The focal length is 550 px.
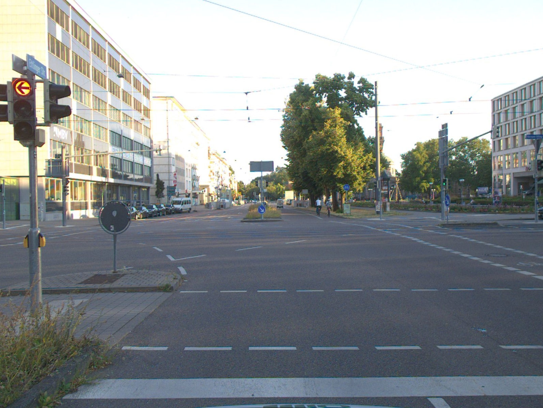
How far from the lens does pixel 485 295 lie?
9.33 m

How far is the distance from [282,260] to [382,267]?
8.91 feet

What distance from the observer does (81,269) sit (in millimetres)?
13480

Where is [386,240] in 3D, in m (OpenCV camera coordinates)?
(4.20, 1.26, 20.02)

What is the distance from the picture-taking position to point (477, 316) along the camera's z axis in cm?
765

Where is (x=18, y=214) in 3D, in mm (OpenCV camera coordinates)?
(-24226, 914, 52827)

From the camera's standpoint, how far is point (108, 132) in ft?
241

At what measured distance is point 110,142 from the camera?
7477cm

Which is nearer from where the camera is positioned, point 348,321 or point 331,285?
point 348,321

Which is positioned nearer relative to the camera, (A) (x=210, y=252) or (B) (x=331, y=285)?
(B) (x=331, y=285)

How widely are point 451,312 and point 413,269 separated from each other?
16.7 feet

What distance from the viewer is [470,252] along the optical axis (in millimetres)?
15987

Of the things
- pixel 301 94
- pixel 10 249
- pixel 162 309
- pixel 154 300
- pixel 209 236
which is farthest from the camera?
pixel 301 94

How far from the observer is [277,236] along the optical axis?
23.0 metres

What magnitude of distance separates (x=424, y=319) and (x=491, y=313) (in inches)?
45.0

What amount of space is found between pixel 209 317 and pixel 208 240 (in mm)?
14208

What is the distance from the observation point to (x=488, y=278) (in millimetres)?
11212

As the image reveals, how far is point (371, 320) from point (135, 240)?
1701cm

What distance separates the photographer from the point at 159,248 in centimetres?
1822

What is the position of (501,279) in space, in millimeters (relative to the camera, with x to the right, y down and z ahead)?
(4679, 1461, 11124)

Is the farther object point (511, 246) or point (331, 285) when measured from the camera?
point (511, 246)

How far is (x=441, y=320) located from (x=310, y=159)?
57016 millimetres

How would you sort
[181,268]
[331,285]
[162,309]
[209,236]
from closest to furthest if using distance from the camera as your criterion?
1. [162,309]
2. [331,285]
3. [181,268]
4. [209,236]
